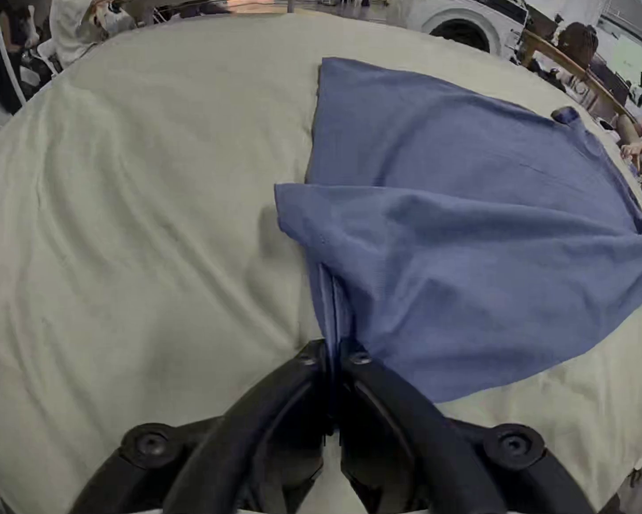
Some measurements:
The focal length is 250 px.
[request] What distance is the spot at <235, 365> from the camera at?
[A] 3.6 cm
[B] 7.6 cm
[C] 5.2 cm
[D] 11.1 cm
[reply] D
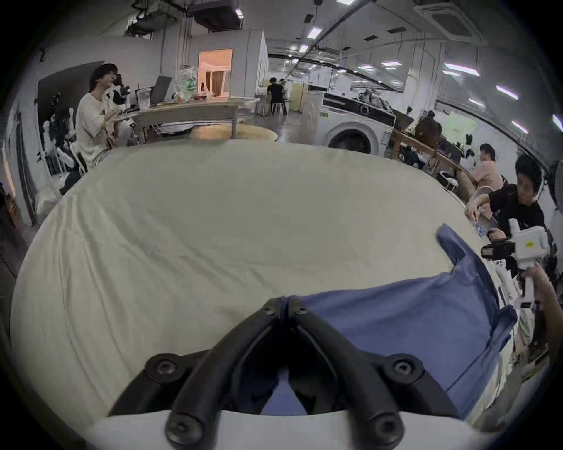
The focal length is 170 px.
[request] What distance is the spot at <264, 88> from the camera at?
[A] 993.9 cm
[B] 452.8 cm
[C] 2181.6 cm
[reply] B
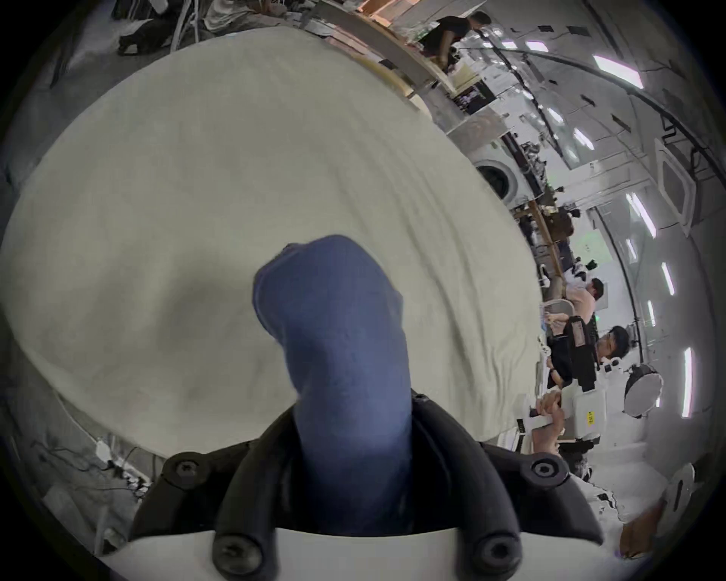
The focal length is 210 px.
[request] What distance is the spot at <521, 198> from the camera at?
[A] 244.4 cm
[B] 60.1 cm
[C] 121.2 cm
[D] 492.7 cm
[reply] C
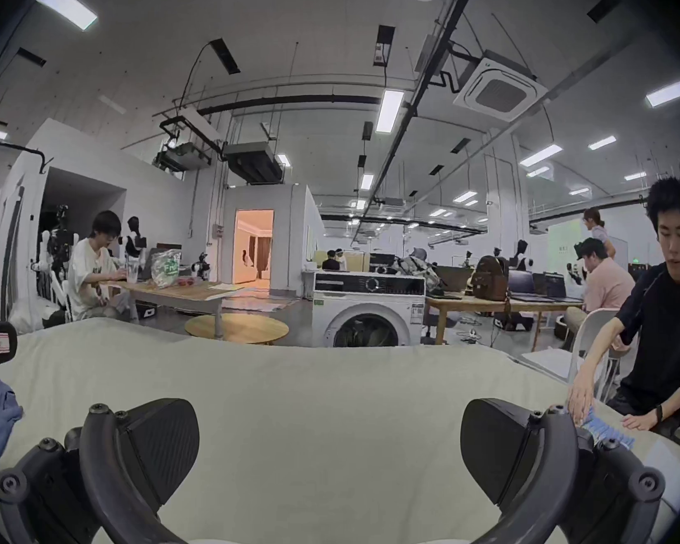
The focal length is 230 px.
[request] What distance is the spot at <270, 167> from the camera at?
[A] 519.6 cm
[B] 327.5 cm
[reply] A
